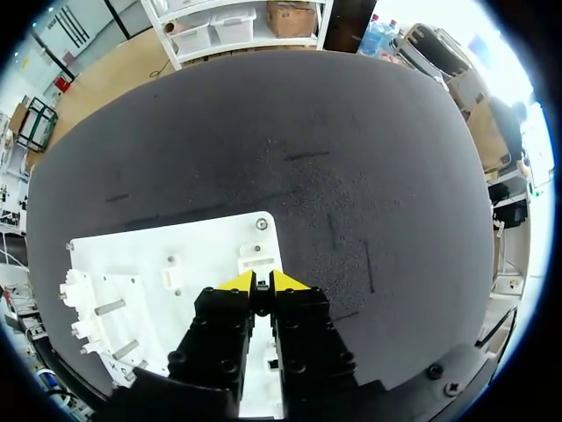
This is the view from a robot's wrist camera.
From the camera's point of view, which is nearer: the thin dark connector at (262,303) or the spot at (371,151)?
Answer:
thin dark connector at (262,303)
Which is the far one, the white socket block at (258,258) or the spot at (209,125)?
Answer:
spot at (209,125)
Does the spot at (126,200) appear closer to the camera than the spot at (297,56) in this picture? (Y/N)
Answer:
Y.
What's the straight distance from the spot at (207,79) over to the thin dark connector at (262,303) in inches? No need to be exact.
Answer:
10
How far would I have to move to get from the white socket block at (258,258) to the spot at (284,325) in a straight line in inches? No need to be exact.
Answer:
3
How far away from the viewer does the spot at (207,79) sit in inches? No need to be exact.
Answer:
7
